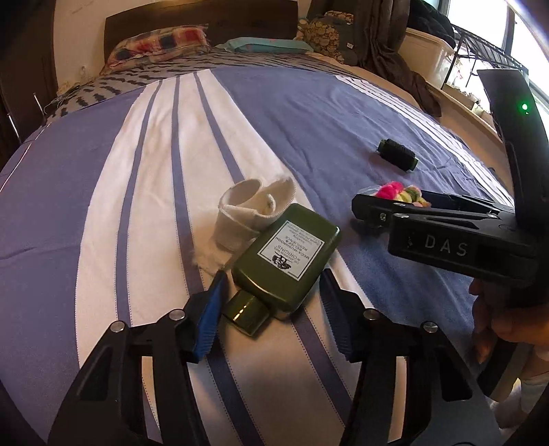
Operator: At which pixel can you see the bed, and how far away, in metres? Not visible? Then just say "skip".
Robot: (103, 206), 0.149 meters
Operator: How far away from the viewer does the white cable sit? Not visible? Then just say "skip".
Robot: skip
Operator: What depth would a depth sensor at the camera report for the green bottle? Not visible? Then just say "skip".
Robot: Looks like 0.107 meters.
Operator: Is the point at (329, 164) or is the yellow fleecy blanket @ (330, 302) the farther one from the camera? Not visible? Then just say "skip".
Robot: skip
